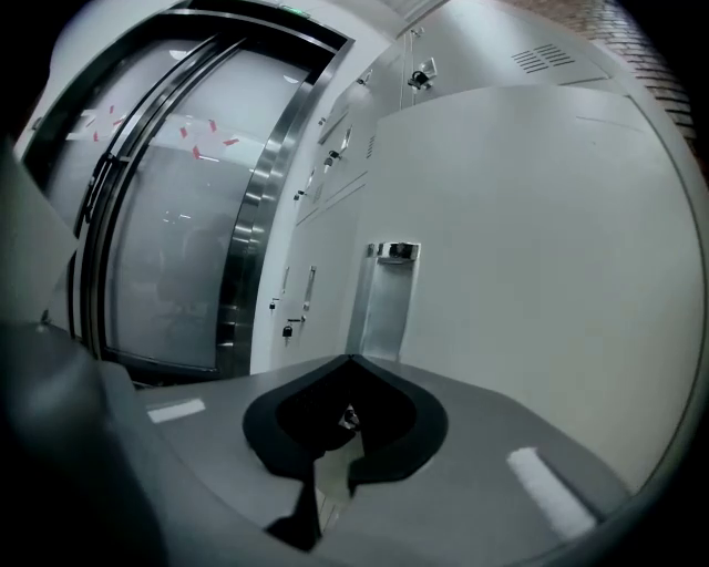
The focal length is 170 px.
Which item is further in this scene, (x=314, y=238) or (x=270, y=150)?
(x=270, y=150)

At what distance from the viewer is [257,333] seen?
0.639 metres

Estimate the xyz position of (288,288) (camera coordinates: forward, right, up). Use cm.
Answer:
(56.3, -23.3, -3.1)

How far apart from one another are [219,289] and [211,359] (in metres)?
0.381

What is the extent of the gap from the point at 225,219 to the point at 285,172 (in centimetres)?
39.7

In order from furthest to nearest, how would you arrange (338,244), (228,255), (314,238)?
(228,255) > (314,238) > (338,244)

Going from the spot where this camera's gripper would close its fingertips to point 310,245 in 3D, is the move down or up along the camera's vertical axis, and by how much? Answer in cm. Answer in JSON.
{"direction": "up", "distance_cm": 14.8}

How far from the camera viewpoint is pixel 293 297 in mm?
499

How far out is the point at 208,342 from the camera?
0.673 metres

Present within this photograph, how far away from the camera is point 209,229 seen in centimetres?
68.2

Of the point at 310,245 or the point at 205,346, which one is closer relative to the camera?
the point at 310,245

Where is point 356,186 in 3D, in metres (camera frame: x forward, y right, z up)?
(0.298, 0.002, 0.179)

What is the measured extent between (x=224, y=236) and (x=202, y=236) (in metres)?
0.123

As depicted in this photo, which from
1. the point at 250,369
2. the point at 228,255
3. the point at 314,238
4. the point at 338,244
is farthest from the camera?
the point at 228,255

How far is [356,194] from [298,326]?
1.110 feet

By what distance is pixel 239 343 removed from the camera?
0.608 metres

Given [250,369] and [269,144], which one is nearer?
[250,369]

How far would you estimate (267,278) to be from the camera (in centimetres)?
66.1

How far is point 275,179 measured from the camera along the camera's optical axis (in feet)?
2.187

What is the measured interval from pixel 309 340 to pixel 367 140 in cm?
45.4

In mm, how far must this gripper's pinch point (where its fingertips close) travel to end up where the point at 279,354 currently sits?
535

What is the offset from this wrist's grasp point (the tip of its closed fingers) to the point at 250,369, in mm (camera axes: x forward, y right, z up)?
(515, -456, -347)

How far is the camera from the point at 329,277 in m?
0.312

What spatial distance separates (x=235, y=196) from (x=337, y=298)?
2.949 ft

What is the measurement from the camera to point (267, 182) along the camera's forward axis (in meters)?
0.653

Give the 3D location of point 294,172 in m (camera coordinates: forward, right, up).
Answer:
(0.700, -0.293, 0.519)
